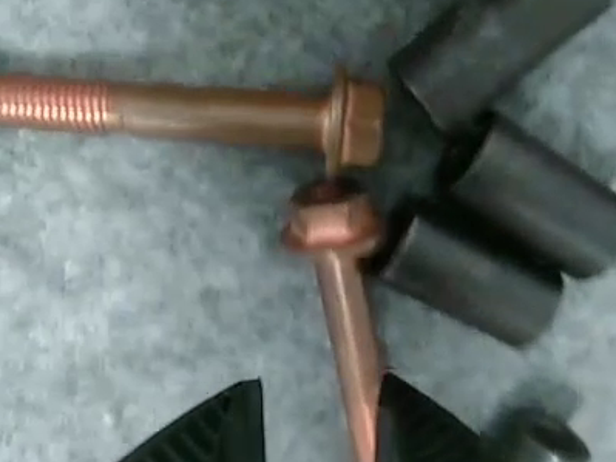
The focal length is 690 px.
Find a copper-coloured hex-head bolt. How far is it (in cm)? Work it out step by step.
Pixel: (340, 124)
Opposite edges: (13, 125), (382, 120)
Size in the image = √((382 - 13)² + (125 - 120)²) = 369 px
Physical size ≈ 6.7 cm
Distance = focal length · physical size / size in the image = 690 · 6.7 / 369 = 12.5 cm
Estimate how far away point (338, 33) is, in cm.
12.8
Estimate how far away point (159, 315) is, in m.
0.149
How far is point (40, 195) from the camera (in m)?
0.139
